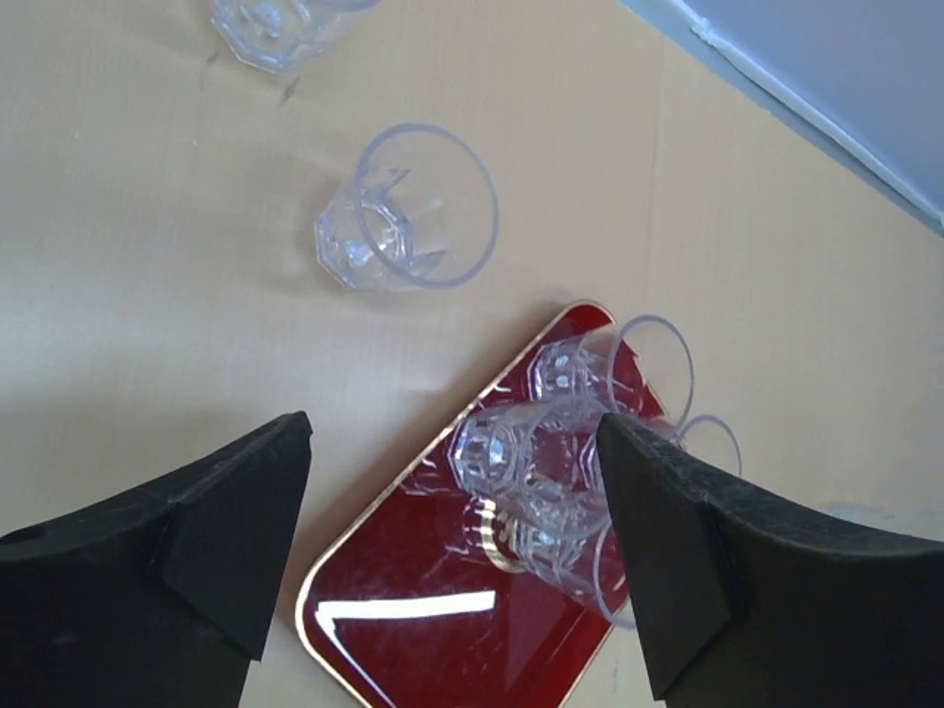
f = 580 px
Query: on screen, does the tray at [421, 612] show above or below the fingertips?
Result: below
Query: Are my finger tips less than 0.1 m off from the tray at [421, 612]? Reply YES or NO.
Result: NO
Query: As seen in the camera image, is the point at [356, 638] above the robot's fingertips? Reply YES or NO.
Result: NO
